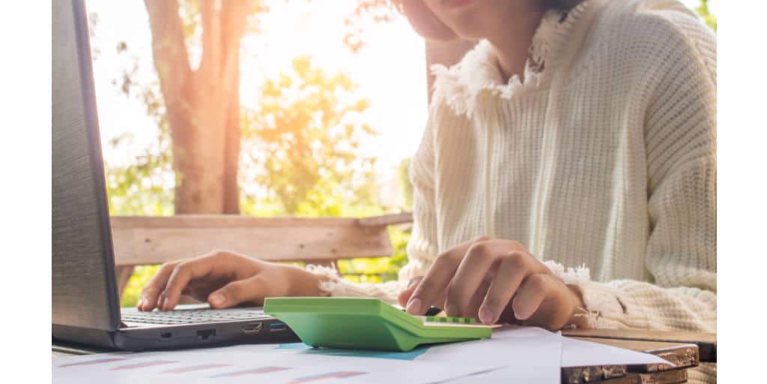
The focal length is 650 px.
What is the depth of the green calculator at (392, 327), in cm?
46.1
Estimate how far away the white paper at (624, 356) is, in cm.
40.1
